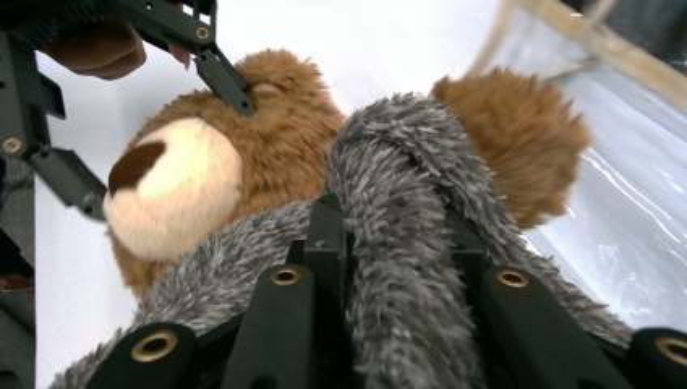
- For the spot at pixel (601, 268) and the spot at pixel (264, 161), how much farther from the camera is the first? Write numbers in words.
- Seven centimetres.
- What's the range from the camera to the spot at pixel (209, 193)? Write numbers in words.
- Fourteen centimetres.
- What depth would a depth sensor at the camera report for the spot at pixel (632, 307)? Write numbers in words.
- Twenty-one centimetres.
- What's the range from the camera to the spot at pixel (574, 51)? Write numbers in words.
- Thirty-five centimetres.
